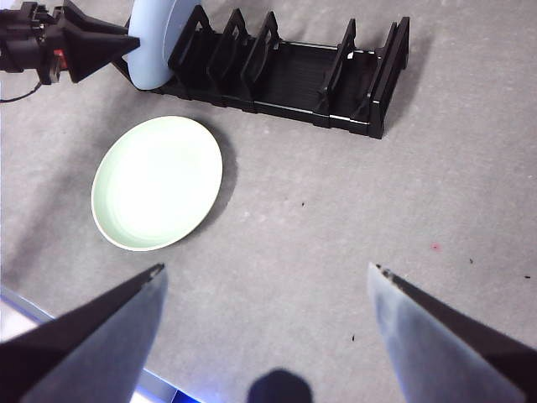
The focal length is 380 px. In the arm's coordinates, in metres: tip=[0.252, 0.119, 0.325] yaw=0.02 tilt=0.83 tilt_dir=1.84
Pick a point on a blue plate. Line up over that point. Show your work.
Blue plate: pixel (159, 39)
Where the gripper would land: (347, 339)
Error right in the picture ≈ -0.195 m
Error up in the picture ≈ 0.344 m
Picture right, in the arm's axes = (cos(yaw), sin(yaw)) = (cos(0.02), sin(0.02)) = (1.000, 0.020)
Picture up, in the arm's axes = (-sin(yaw), cos(yaw)) = (-0.020, 1.000)
Move = error right · picture right + error up · picture up = -0.195 · (1.000, 0.020) + 0.344 · (-0.020, 1.000) = (-0.202, 0.340) m
Goal = tip + move = (0.252, 0.119) + (-0.202, 0.340) = (0.050, 0.459) m
Length of the move = √((-0.202)² + 0.340²) = 0.395 m
Lined up before moving (within 0.02 m)? 0.395 ≥ 0.02, so no
